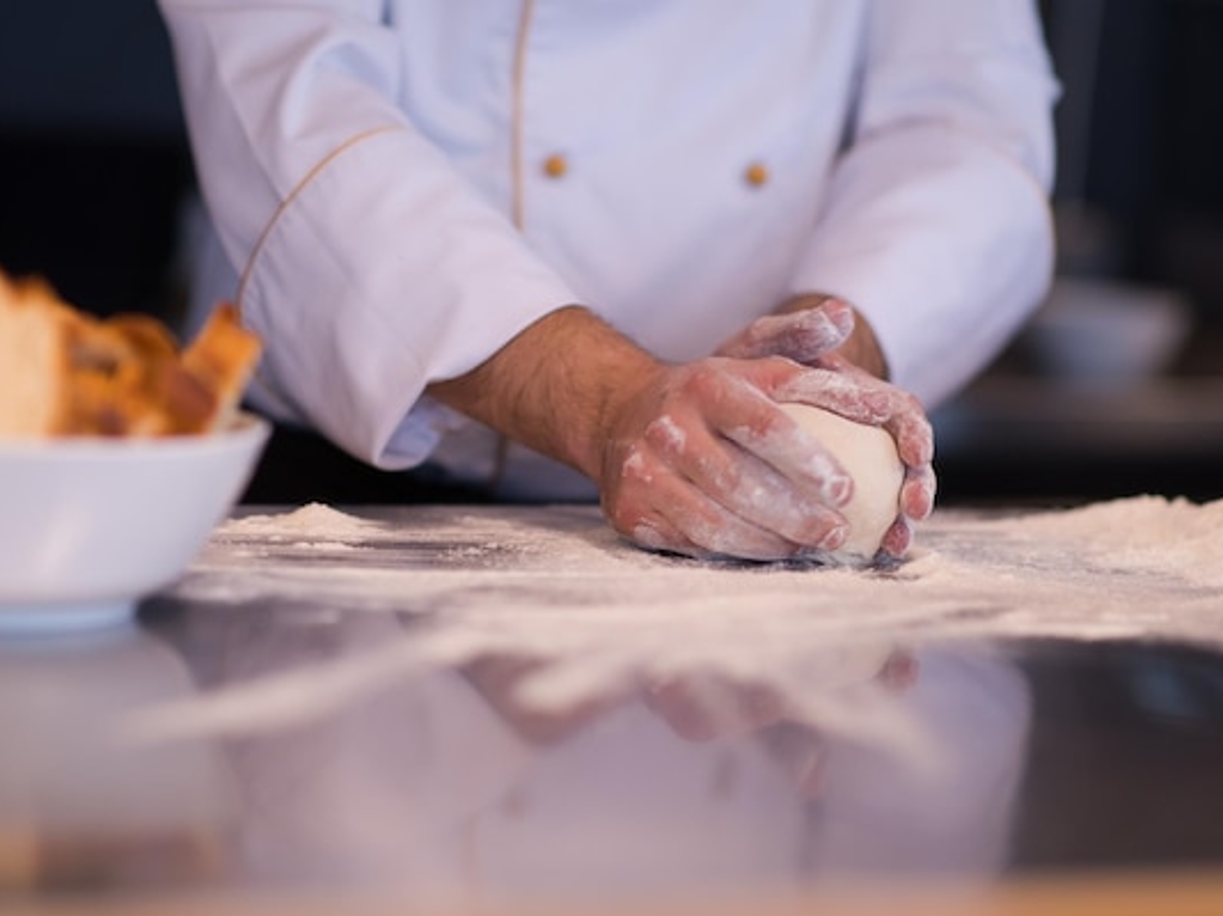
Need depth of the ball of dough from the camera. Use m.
~1.77 metres.
